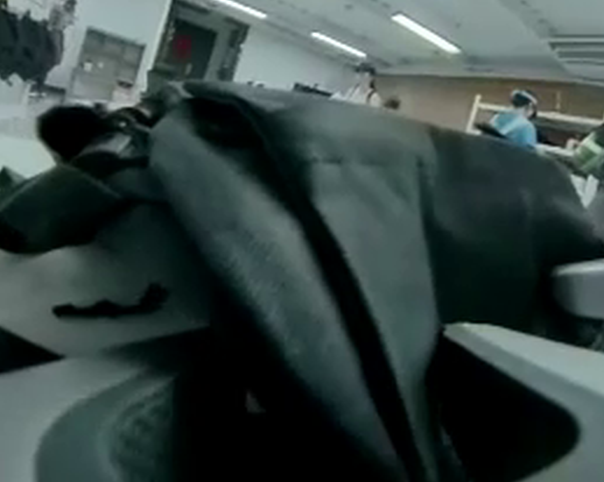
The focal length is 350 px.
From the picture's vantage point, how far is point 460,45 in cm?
384.4

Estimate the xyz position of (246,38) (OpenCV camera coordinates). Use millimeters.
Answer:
(-883, -2840, 4471)

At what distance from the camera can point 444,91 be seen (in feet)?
13.779

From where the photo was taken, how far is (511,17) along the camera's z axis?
289.1cm

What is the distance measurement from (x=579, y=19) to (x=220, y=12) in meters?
4.771

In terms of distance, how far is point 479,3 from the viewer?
120.01 inches

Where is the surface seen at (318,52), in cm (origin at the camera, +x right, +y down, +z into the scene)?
(18.4, -275.9, 466.1)

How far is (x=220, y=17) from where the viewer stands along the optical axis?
446.6 cm

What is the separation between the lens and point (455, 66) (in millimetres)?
4033

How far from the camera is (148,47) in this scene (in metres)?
4.051

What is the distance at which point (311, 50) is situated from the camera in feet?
15.209

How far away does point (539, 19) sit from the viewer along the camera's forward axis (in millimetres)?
2884

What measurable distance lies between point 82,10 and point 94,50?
530mm

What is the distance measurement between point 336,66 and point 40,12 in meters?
4.331

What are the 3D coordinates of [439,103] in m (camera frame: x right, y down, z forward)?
(1.843, -1.814, 4.213)
